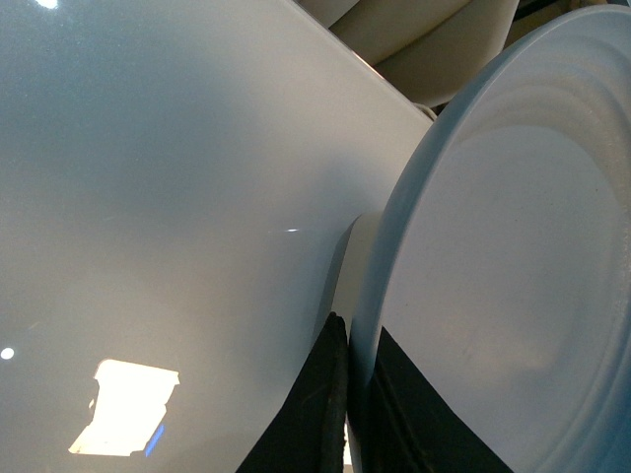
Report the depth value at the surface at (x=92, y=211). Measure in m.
0.33
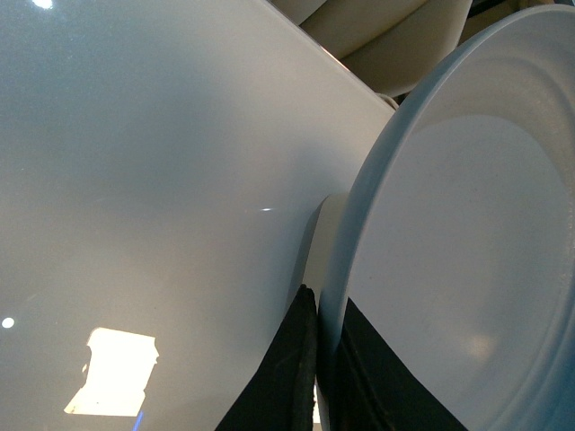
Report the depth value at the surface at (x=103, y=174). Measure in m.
0.34
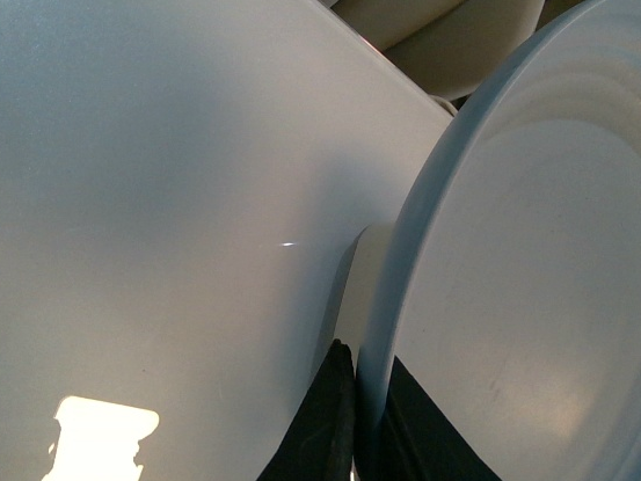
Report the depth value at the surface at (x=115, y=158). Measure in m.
0.36
